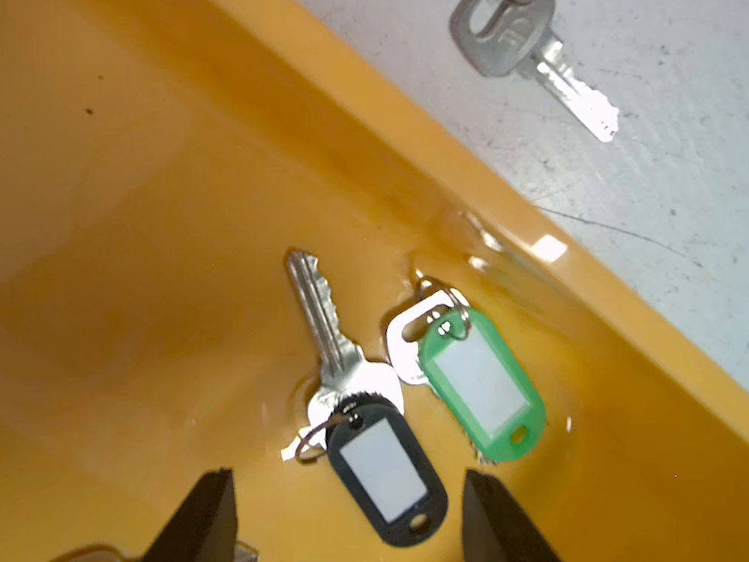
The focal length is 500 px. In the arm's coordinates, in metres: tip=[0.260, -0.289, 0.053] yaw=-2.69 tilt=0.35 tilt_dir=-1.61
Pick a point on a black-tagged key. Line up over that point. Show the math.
Black-tagged key: pixel (375, 453)
Where the gripper would land: (321, 402)
Offset right in the image ≈ 0.014 m
Offset up in the image ≈ -0.013 m
Image right, in the arm's axes = (cos(yaw), sin(yaw)) = (cos(-2.69), sin(-2.69)) = (-0.900, -0.436)
Image up, in the arm's axes = (-sin(yaw), cos(yaw)) = (0.436, -0.900)
Move = offset right × image right + offset up × image up = 0.014 × (-0.900, -0.436) + (-0.013) × (0.436, -0.900) = (-0.018, 0.006) m
Target = tip + move = (0.260, -0.289) + (-0.018, 0.006) = (0.242, -0.283) m
Distance to move = √((-0.018)² + 0.006²) = 0.019 m
Lined up before moving (within 0.02 m)? 0.019 < 0.02, so yes
